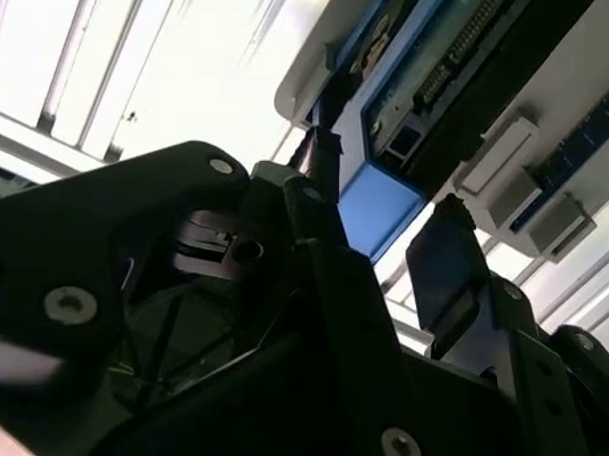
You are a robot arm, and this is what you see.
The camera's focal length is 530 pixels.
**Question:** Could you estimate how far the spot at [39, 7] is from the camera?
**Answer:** The camera is 28.2 cm from the spot at [39, 7].

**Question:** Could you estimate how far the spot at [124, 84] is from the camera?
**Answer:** The camera is 30.3 cm from the spot at [124, 84].

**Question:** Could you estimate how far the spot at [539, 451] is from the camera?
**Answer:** The camera is 7.1 cm from the spot at [539, 451].

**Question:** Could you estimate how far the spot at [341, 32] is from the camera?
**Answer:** The camera is 27.7 cm from the spot at [341, 32].

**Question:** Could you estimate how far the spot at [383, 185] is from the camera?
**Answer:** The camera is 14.9 cm from the spot at [383, 185].

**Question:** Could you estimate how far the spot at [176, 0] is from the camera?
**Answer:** The camera is 27.7 cm from the spot at [176, 0].

